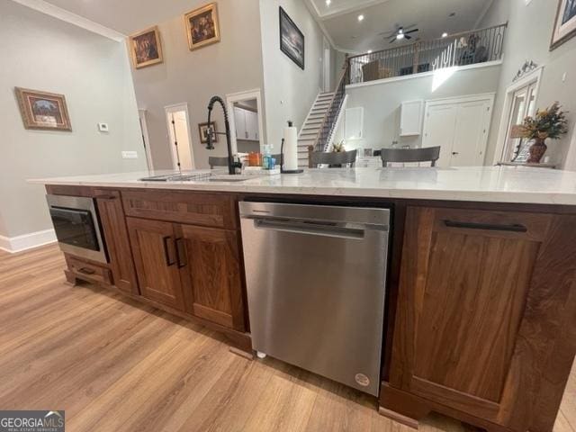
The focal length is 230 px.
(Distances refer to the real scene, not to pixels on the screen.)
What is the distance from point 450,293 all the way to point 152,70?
22.5ft

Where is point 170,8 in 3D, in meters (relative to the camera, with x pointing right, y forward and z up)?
(-1.50, 2.99, 2.64)

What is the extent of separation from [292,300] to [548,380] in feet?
2.80

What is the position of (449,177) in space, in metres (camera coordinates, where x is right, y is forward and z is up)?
(0.68, 0.99, 0.16)

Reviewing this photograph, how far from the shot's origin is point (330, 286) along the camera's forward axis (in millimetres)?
928

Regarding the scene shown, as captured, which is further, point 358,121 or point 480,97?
point 358,121

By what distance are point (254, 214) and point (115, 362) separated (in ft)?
3.82

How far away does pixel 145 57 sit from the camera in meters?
5.37

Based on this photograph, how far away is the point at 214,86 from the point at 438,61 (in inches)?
287

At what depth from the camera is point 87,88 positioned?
11.0 feet

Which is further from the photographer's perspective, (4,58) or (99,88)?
(99,88)

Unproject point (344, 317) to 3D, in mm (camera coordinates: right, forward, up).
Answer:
(223, 933, -402)

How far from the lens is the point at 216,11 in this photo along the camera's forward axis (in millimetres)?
4383

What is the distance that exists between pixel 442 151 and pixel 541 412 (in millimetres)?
6510

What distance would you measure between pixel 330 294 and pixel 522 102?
5780mm

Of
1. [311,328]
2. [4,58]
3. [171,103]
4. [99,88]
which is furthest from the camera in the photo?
[171,103]

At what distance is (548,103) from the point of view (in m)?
3.10

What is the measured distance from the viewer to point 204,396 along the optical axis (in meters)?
1.09

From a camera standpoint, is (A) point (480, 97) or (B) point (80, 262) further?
(A) point (480, 97)

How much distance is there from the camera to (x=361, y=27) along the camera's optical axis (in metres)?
7.30

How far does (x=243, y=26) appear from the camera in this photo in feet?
13.8

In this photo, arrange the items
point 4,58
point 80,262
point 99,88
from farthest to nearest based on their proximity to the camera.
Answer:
point 99,88
point 4,58
point 80,262

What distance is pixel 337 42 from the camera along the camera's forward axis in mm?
8430
